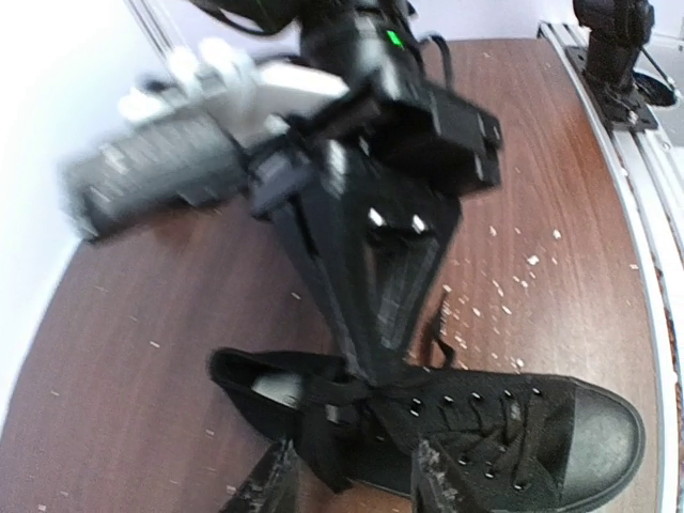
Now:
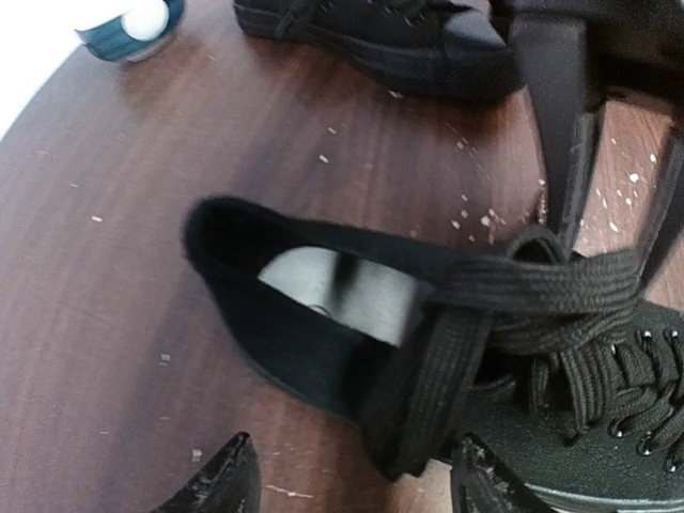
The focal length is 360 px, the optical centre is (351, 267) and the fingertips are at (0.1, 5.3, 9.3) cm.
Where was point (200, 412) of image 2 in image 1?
[233, 463]
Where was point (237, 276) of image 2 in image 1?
[240, 388]
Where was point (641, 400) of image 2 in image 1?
[462, 439]
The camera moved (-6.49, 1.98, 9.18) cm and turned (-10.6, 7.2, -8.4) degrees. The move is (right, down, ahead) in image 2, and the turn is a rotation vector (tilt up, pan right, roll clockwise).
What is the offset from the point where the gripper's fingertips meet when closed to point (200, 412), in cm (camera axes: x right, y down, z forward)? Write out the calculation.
Match in image 1: (233, 463)
Lens distortion: too large to triangulate
Depth ≈ 14.1 cm
Right of the camera ≈ -6.7 cm
Down from the camera ≈ 6.4 cm
From the fingertips = (right, down, depth) − fingertips = (-6.7, 6.4, 14.1) − (0.1, 5.3, 9.3) = (-6.8, 1.1, 4.8) cm
Between the fingers? no
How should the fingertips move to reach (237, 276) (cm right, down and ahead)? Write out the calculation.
Match in image 1: (240, 388)
Lens distortion: too large to triangulate
Depth ≈ 9.6 cm
Right of the camera = (x − centre x) × depth / focal length = (237 − 351) × 9.6 / 360 = -3.0 cm
Down from the camera = (y − centre y) × depth / focal length = (276 − 267) × 9.6 / 360 = 0.2 cm
From the fingertips = (right, down, depth) − fingertips = (-3.0, 0.2, 9.6) − (0.1, 5.3, 9.3) = (-3.1, -5.1, 0.3) cm
Between the fingers? no
